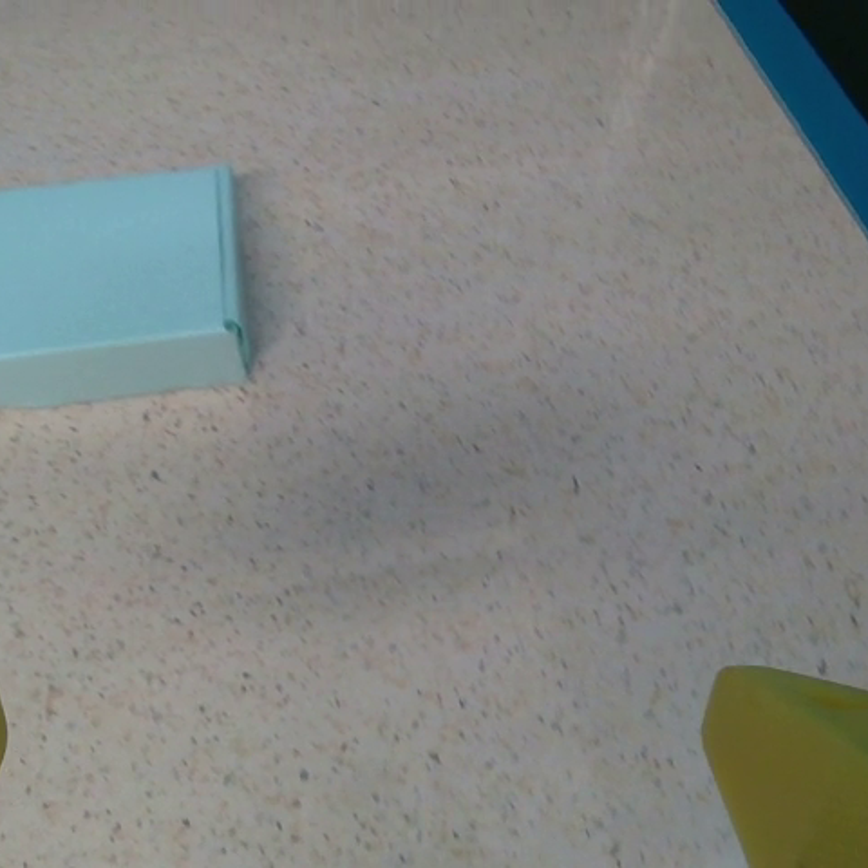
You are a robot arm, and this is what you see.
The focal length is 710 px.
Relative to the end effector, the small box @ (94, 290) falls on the left.
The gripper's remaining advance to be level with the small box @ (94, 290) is 10 inches.
